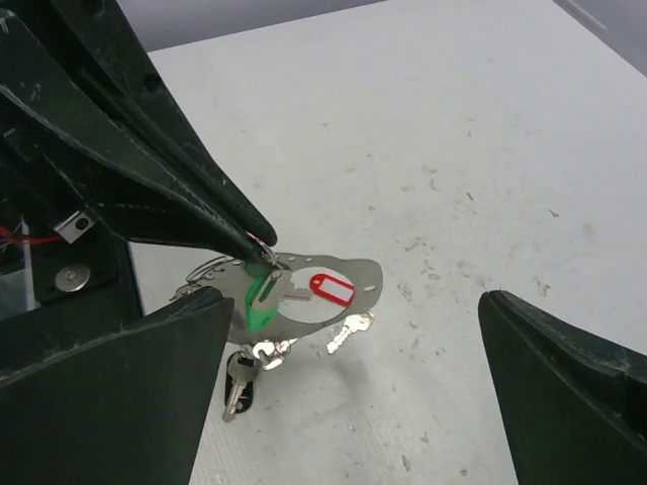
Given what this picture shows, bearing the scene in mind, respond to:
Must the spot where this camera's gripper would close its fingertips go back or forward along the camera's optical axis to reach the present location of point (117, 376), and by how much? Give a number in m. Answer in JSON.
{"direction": "back", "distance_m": 0.064}

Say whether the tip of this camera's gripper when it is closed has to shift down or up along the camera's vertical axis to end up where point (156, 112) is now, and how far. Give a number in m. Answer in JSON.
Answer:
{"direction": "up", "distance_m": 0.070}

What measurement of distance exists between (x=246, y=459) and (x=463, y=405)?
17.7 cm

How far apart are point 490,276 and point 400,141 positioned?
0.20 meters

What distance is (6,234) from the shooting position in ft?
1.43

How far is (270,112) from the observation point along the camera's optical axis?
55.1cm

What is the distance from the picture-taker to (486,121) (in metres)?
0.53

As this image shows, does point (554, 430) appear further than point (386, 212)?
No

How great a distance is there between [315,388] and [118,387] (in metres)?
0.30

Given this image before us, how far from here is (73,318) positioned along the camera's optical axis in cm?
40.7

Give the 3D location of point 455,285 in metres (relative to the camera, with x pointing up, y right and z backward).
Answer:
(-0.041, 0.127, -0.411)

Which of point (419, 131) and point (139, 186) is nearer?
point (139, 186)

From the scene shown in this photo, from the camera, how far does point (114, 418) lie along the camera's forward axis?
0.276 feet

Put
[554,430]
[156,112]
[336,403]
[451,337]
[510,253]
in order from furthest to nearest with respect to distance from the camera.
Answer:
[510,253]
[451,337]
[336,403]
[156,112]
[554,430]

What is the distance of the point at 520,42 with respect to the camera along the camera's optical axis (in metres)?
0.62

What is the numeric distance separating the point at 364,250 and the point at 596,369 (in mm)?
364

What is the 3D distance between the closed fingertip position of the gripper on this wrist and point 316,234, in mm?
302

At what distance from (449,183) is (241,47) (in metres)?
0.36

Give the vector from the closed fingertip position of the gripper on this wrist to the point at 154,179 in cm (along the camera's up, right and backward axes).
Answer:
(4.2, -7.5, -2.6)

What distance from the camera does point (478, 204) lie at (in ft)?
1.52

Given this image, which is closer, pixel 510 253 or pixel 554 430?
pixel 554 430

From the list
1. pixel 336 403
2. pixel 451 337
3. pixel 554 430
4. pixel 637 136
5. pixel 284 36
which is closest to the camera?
pixel 554 430

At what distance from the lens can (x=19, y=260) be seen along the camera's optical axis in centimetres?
44.2

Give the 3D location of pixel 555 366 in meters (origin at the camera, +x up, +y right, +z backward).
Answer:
(-0.026, 0.048, -0.087)

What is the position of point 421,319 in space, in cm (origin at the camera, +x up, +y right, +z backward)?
(-7.0, 9.0, -39.5)

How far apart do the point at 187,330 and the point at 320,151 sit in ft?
1.37

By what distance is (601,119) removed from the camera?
532mm
